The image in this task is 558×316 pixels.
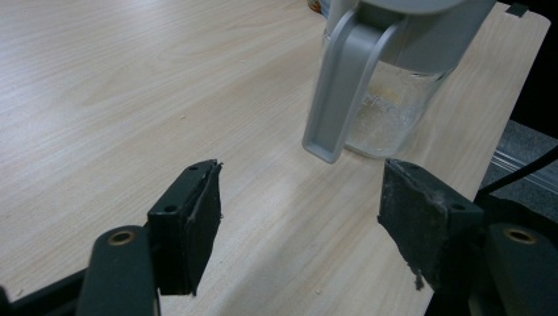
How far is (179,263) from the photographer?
67 millimetres

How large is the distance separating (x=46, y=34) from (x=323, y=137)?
10.62 inches

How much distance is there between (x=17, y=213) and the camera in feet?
0.469

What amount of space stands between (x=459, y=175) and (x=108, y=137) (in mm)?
232

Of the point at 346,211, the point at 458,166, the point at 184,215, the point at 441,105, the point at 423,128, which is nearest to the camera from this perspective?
the point at 184,215

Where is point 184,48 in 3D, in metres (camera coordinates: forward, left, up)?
(0.261, 0.086, 0.101)

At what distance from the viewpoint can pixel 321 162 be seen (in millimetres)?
186

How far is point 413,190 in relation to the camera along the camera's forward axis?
0.266 ft

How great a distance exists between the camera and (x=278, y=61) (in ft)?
0.861

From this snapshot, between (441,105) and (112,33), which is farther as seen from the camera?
(112,33)

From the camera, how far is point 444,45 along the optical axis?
13.1cm

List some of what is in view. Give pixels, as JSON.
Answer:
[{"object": "glass jug", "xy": [387, 111]}]

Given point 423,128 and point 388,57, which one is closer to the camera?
point 388,57

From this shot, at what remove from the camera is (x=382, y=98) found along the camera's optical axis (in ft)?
0.516

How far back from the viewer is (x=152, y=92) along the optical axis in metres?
0.215

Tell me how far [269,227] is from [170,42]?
20.6cm

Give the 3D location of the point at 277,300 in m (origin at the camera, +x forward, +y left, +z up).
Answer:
(0.129, 0.001, -0.065)

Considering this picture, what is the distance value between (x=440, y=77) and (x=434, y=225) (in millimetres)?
103
